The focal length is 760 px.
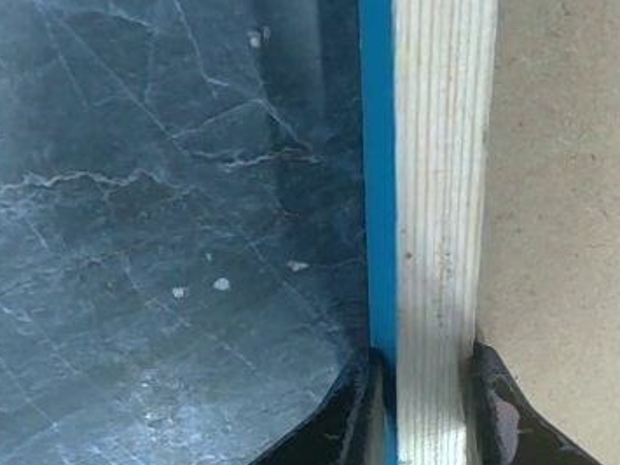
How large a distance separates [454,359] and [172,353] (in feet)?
0.17

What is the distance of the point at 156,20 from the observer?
0.11m

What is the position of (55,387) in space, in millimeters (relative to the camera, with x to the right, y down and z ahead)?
(-45, 28, 144)

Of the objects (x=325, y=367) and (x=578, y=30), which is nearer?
(x=578, y=30)

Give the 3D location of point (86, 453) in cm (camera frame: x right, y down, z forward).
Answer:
(-4.2, 4.3, 15.4)

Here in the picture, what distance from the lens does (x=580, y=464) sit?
3.23 inches

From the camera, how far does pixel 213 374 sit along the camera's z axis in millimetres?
149

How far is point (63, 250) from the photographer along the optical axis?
0.13 metres

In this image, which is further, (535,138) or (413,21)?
(535,138)

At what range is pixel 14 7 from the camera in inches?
4.23

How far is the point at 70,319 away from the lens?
13.6 cm

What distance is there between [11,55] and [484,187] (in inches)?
2.83

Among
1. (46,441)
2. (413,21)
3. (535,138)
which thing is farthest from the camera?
(46,441)

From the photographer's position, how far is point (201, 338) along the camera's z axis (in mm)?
143

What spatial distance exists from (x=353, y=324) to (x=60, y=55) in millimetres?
70

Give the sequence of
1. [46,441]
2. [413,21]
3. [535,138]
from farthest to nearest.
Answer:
[46,441], [535,138], [413,21]

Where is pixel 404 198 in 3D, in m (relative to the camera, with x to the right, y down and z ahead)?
(0.015, -0.005, 0.119)

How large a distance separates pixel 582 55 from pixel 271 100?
52 millimetres

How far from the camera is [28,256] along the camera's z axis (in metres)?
0.13

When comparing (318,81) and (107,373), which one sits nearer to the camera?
(318,81)

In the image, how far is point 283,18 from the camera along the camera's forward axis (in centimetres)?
11.4

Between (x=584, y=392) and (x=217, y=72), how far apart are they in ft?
0.37

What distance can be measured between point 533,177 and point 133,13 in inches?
2.80
